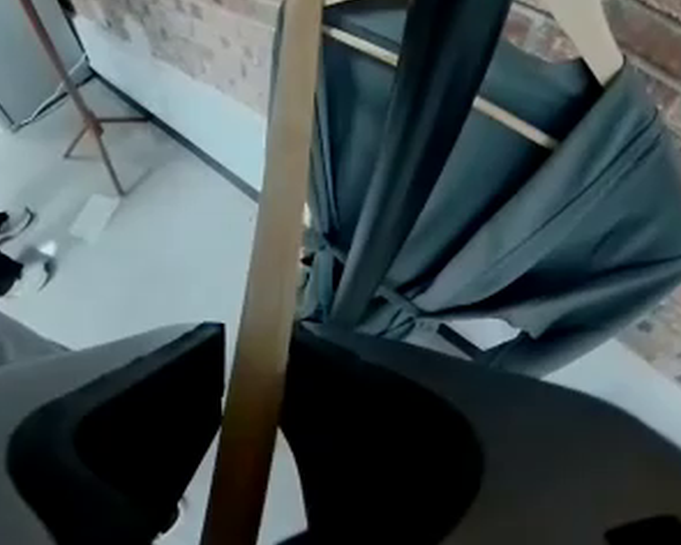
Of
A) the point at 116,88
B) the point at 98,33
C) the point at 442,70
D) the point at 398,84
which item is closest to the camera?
the point at 442,70

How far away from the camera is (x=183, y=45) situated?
2.453 ft

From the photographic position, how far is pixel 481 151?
0.28 m

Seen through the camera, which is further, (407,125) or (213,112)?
(213,112)

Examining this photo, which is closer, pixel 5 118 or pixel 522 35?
pixel 522 35

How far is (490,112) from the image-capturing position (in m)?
0.25

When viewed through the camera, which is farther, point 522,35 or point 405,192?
point 522,35

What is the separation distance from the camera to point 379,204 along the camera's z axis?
0.28 metres

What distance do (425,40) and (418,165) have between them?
0.09 meters

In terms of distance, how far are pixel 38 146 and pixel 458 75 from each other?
1.70 meters

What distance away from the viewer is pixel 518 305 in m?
0.40

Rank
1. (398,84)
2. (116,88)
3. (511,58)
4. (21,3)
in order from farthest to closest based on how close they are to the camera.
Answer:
1. (116,88)
2. (21,3)
3. (511,58)
4. (398,84)

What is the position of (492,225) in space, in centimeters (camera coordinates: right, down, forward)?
(14.2, -3.8, 32.6)

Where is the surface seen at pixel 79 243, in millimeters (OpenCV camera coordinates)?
(-859, -44, 978)

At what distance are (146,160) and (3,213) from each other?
22.97 inches

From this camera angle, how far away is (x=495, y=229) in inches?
12.85

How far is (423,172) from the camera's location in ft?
0.75

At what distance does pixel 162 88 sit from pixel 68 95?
28.90 inches

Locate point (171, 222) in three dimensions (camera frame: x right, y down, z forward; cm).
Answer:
(-54.5, -14.0, 105.2)

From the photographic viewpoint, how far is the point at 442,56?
0.484 ft

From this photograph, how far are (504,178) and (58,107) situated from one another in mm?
1830

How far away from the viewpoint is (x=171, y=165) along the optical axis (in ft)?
3.72

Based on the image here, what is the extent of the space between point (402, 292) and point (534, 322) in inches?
7.21
